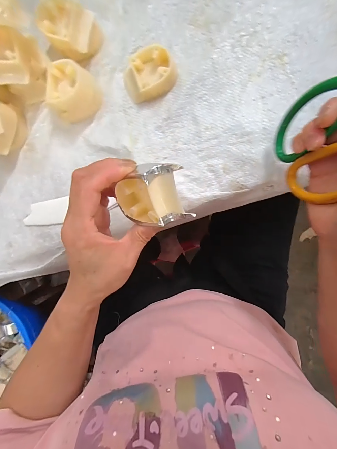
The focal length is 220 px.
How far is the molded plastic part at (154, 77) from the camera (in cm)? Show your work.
Edges: (150, 45), (150, 101)
Physical span: about 6.8 cm
Apparent span = 101 - 45 = 56 px
Distance = focal length * physical span / apparent span = 220 * 6.8 / 56 = 26.7 cm
